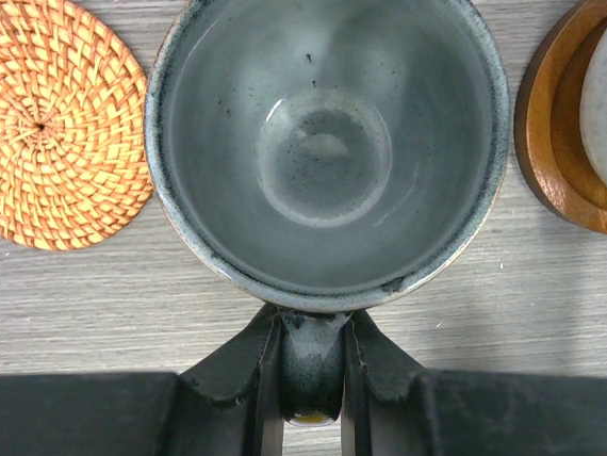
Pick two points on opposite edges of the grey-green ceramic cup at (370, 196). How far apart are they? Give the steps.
Real size ≈ 7.1 cm
Endpoints: (159, 196), (494, 196)
Apparent size = 494 - 159 = 335 px
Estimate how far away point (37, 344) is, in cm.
21.4
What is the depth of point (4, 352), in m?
0.21
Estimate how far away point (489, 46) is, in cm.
8.8
